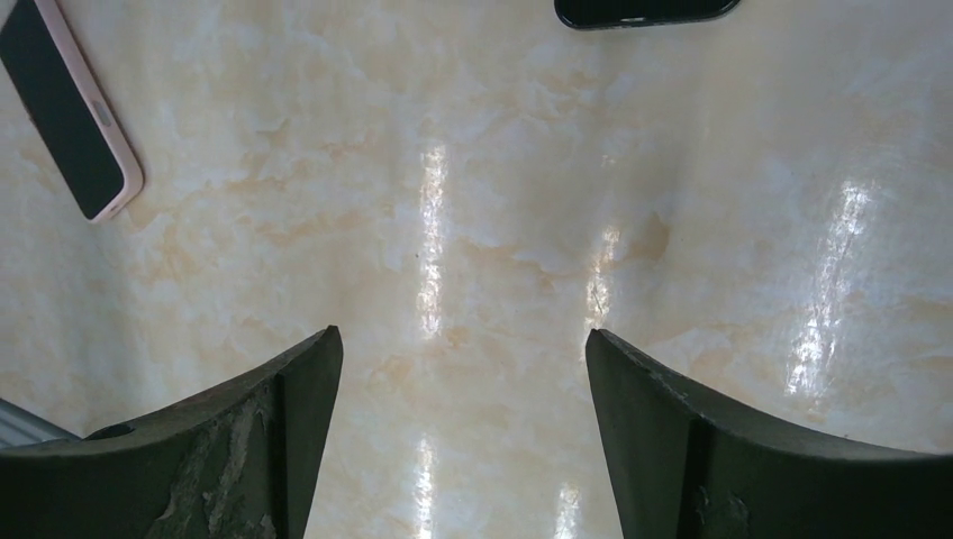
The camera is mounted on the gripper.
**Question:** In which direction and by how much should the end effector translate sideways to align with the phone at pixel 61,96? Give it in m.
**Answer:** 0.282 metres to the left

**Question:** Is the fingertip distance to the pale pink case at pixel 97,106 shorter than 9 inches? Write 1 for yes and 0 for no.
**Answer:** 0

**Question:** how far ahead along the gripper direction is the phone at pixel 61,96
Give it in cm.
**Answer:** ~22.7 centimetres

